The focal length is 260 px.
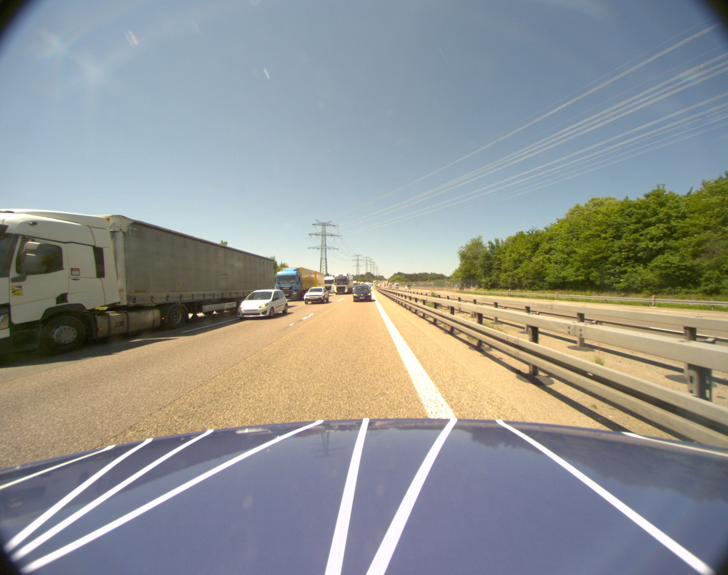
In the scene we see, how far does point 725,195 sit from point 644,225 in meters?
5.70

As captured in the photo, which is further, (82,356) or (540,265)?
(540,265)

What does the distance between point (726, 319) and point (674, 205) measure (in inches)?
842

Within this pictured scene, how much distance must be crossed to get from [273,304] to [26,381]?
8.60m

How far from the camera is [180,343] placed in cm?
822

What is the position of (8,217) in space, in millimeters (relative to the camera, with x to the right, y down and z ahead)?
(-8434, -1652, 6257)

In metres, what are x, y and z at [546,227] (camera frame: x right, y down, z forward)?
(33.53, -11.03, 47.30)

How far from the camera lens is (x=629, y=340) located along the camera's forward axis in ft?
16.5

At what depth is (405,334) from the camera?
8.68 m

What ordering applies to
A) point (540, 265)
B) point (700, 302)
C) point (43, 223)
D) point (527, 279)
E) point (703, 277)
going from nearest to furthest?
point (43, 223)
point (700, 302)
point (703, 277)
point (540, 265)
point (527, 279)

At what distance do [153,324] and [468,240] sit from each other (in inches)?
2832

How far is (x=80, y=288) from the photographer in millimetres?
7146

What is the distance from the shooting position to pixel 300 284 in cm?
2997

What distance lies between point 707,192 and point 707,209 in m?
2.20

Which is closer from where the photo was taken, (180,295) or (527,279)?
(180,295)

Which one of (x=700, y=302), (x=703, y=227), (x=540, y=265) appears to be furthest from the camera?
(x=540, y=265)

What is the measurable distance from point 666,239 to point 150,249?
44410 mm

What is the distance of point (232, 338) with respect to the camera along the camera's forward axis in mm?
8745

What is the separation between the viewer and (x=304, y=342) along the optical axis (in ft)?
26.1

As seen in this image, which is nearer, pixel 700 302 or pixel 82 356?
pixel 82 356

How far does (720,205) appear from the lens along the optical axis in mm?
24787

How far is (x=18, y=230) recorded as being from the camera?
601cm

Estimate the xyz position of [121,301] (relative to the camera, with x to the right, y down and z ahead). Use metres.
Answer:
(-7.66, 0.44, 8.25)
